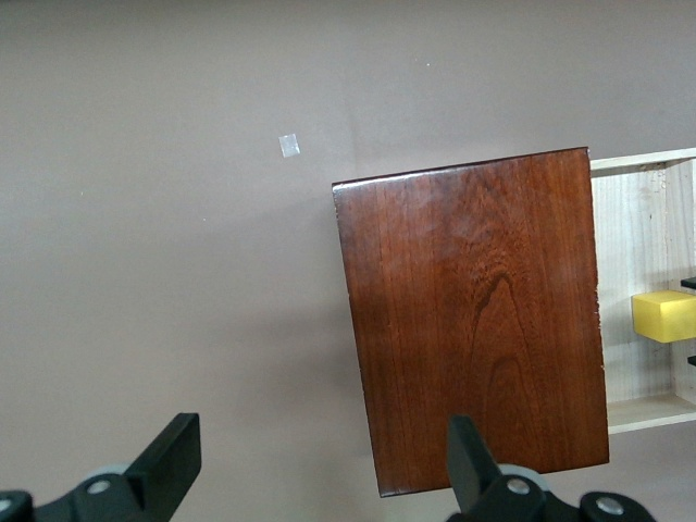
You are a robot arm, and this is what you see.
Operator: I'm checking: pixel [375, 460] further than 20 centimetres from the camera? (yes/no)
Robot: Yes.
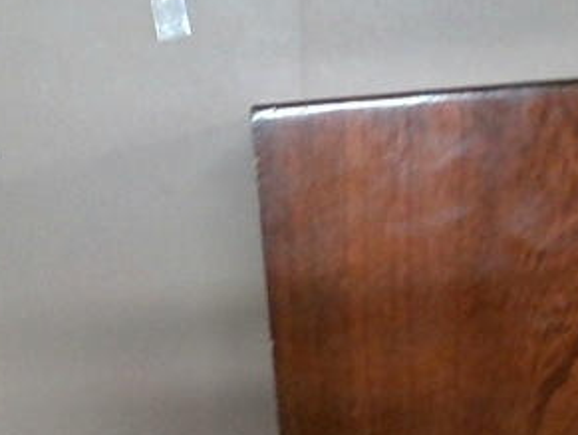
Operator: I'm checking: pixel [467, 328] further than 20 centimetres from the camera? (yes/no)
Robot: Yes.
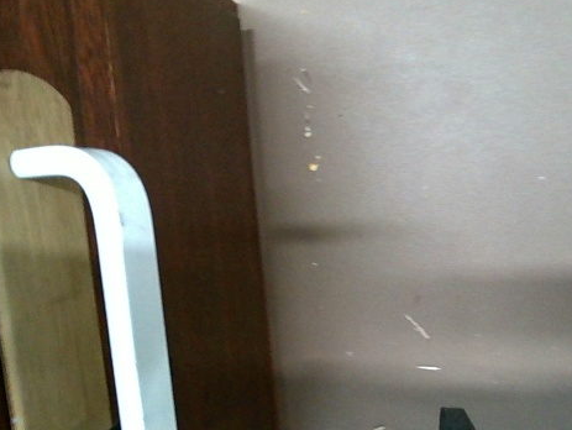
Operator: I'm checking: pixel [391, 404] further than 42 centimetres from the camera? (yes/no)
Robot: No.
